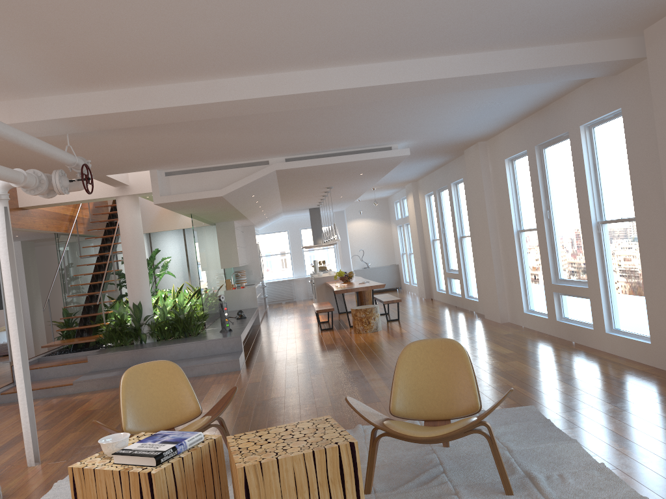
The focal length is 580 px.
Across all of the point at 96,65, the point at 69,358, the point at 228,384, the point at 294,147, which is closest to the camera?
the point at 96,65

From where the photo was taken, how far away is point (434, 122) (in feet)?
21.8

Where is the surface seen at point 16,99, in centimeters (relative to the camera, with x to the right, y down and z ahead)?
(-235, -112, 428)

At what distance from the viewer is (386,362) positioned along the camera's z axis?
6756mm

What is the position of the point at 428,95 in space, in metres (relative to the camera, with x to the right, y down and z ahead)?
(0.89, -1.43, 5.37)

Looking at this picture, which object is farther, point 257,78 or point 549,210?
point 549,210

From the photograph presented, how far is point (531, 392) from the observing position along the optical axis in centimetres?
482

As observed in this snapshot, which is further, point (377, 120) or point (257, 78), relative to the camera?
point (377, 120)

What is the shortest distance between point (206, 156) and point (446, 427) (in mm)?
4889

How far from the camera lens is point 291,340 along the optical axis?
31.2 ft

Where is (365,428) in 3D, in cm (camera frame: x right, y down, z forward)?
(25, 137, 440)

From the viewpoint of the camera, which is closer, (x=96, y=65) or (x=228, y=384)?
(x=96, y=65)

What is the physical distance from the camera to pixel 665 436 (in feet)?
11.6

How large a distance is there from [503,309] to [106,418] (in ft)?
18.3

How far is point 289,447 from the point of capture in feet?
8.66

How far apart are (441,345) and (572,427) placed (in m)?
1.10

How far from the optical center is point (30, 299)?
11.6 metres

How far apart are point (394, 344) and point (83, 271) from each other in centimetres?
645

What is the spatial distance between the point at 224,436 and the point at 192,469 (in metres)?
1.16

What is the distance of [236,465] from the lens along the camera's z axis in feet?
8.20

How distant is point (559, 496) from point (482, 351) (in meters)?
3.80

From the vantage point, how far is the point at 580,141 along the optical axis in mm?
5906

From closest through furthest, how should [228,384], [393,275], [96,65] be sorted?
[96,65]
[228,384]
[393,275]
